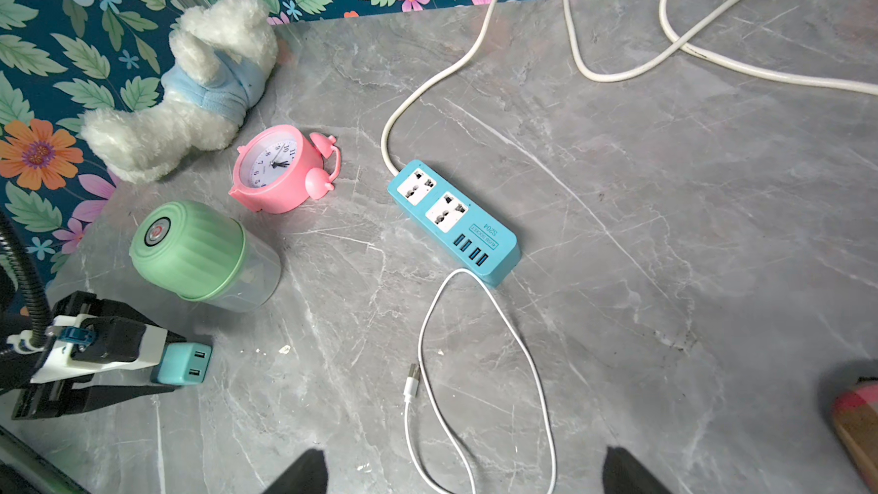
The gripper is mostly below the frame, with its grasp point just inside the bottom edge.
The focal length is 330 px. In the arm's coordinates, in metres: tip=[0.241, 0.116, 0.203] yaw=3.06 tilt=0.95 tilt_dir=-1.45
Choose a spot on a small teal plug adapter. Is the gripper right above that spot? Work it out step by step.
Small teal plug adapter: at (184, 363)
Spot straight below the gripper: (523, 459)
Offset right in the image ≈ -0.352 m
Offset up in the image ≈ 0.083 m
Image right, in the arm's axes = (cos(yaw), sin(yaw)) = (cos(3.06), sin(3.06)) = (-0.997, 0.082)
Image up, in the arm's axes = (-sin(yaw), cos(yaw)) = (-0.082, -0.997)
Move = offset right × image right + offset up × image up = -0.352 × (-0.997, 0.082) + 0.083 × (-0.082, -0.997) = (0.344, -0.112) m
New position = tip + move = (0.241, 0.116) + (0.344, -0.112) = (0.585, 0.004) m
Length of the move = √(0.344² + (-0.112)²) = 0.362 m
Lined up (within 0.02 m)? 0.362 ≥ 0.02, so no
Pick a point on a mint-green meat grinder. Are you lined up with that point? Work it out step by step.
Mint-green meat grinder: at (191, 248)
Spot straight below the gripper: (523, 459)
Offset right in the image ≈ -0.280 m
Offset up in the image ≈ 0.160 m
Image right, in the arm's axes = (cos(yaw), sin(yaw)) = (cos(3.06), sin(3.06)) = (-0.997, 0.082)
Image up, in the arm's axes = (-sin(yaw), cos(yaw)) = (-0.082, -0.997)
Move = offset right × image right + offset up × image up = -0.280 × (-0.997, 0.082) + 0.160 × (-0.082, -0.997) = (0.266, -0.182) m
New position = tip + move = (0.241, 0.116) + (0.266, -0.182) = (0.507, -0.066) m
Length of the move = √(0.266² + (-0.182)²) = 0.322 m
Lined up (within 0.02 m)? 0.322 ≥ 0.02, so no
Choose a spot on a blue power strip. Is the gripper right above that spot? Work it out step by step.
Blue power strip: at (452, 221)
Spot straight below the gripper: (523, 459)
Offset right in the image ≈ -0.049 m
Offset up in the image ≈ 0.195 m
Image right, in the arm's axes = (cos(yaw), sin(yaw)) = (cos(3.06), sin(3.06)) = (-0.997, 0.082)
Image up, in the arm's axes = (-sin(yaw), cos(yaw)) = (-0.082, -0.997)
Move = offset right × image right + offset up × image up = -0.049 × (-0.997, 0.082) + 0.195 × (-0.082, -0.997) = (0.033, -0.198) m
New position = tip + move = (0.241, 0.116) + (0.033, -0.198) = (0.274, -0.082) m
Length of the move = √(0.033² + (-0.198)²) = 0.201 m
Lined up (within 0.02 m)? 0.201 ≥ 0.02, so no
